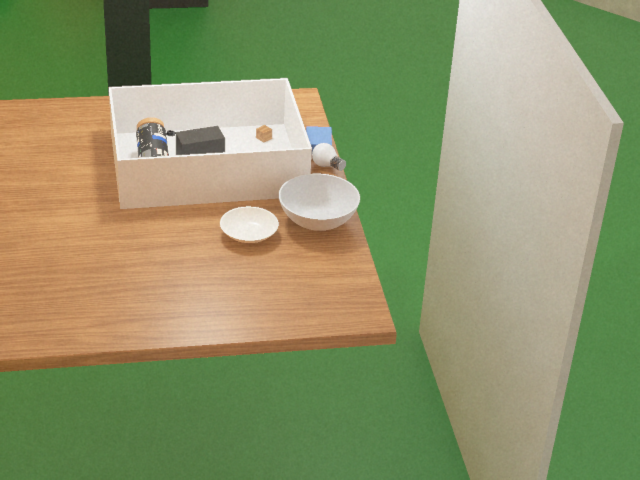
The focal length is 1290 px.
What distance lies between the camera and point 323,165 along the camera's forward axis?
9.293 ft

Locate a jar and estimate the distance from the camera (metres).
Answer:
(151, 138), 2.760 metres

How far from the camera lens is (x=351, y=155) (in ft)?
14.493

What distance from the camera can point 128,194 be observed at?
2665mm

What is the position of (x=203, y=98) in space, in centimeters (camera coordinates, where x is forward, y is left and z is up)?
(290.5, 26.2, 31.8)

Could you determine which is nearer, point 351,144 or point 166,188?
point 166,188

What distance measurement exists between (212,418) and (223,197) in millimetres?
847

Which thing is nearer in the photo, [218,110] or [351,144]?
[218,110]

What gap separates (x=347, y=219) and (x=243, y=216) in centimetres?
21.6

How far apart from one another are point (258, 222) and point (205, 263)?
17.0 centimetres

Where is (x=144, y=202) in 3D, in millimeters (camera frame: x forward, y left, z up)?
(2684, 365, 78)

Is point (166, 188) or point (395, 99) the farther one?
point (395, 99)

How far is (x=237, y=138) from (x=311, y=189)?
11.43 inches

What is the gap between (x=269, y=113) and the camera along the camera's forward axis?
296.1cm

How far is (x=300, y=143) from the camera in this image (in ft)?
9.138

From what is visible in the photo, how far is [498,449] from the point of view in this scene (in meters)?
2.965

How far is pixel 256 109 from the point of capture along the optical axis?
2948 mm

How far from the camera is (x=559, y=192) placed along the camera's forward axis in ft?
8.097
